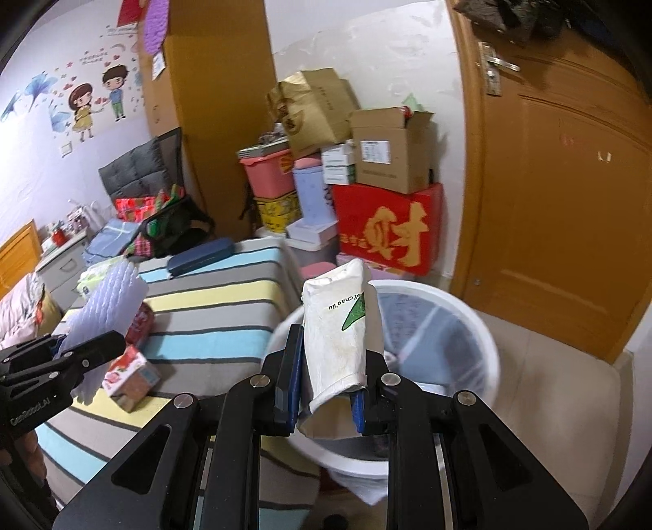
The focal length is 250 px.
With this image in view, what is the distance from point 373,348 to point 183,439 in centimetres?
8.3

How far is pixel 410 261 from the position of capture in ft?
2.816

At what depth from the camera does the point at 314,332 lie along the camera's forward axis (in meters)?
0.095

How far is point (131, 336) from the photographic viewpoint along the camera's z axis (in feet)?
0.819

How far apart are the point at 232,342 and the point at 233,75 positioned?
3.876ft

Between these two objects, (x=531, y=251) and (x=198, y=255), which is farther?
(x=531, y=251)

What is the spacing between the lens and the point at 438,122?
0.663 metres

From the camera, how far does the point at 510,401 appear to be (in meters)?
0.528

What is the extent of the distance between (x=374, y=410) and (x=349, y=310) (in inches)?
1.59

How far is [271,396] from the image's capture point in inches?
2.82

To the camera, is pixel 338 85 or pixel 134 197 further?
pixel 134 197

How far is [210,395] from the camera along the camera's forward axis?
0.703 feet

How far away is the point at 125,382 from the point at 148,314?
4.85 inches

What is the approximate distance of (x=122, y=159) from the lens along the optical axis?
0.703 meters

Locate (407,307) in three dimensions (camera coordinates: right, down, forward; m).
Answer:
(0.116, 0.049, 0.316)

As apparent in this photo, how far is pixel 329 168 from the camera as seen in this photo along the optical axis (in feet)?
2.856

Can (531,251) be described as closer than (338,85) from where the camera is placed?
Yes

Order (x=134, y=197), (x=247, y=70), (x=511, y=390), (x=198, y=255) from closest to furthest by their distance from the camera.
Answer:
(x=198, y=255) < (x=511, y=390) < (x=134, y=197) < (x=247, y=70)

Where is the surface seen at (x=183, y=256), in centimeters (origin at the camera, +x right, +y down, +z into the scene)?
(-26.7, -2.6, 44.1)

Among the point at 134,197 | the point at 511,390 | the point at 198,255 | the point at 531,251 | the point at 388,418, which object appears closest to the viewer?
the point at 388,418

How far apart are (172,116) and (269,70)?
54.5cm

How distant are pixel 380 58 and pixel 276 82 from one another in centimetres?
62.2

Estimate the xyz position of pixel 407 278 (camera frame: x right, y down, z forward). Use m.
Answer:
(0.334, 0.032, 0.915)
